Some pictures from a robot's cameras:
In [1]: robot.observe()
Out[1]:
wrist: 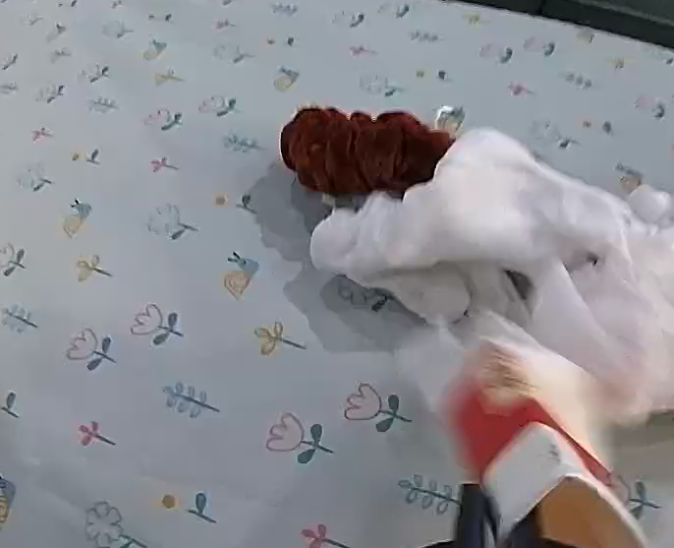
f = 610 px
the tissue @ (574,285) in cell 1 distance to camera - 8 inches
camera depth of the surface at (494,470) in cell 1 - 5 inches
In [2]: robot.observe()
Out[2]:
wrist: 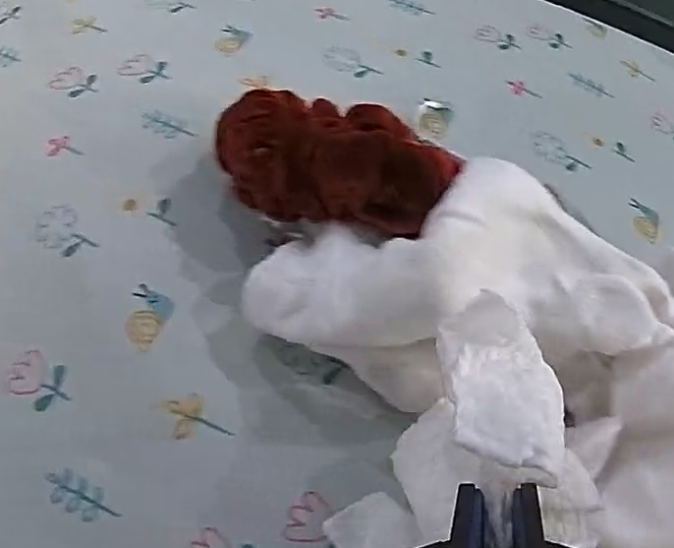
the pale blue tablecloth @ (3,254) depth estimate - 7 inches
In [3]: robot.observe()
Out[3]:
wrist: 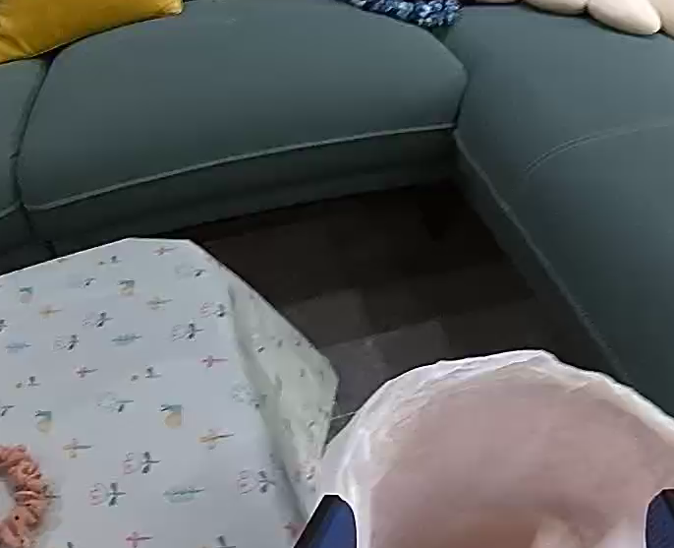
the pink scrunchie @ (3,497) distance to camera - 13 inches
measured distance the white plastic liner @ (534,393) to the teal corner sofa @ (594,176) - 16 inches
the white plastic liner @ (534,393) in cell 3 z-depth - 15 inches
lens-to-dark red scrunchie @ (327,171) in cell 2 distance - 7 inches
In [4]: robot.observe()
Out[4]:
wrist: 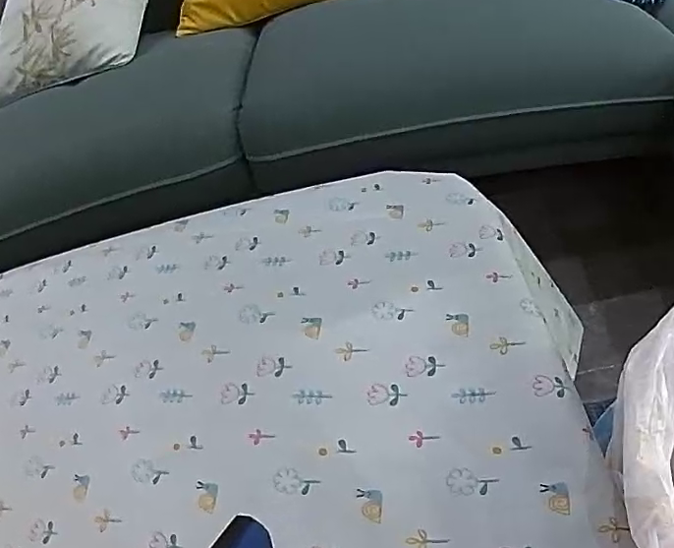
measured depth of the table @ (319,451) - 13 inches
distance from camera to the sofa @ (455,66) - 33 inches
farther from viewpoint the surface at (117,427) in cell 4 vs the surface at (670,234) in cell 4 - the surface at (670,234) in cell 4
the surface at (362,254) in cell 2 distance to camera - 6 inches
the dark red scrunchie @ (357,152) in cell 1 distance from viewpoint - 9 inches
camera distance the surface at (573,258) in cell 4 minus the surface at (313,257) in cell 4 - 22 inches
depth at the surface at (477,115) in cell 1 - 12 inches
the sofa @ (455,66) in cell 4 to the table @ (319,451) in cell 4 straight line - 26 inches
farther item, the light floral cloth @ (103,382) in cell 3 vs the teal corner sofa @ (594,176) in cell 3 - the teal corner sofa
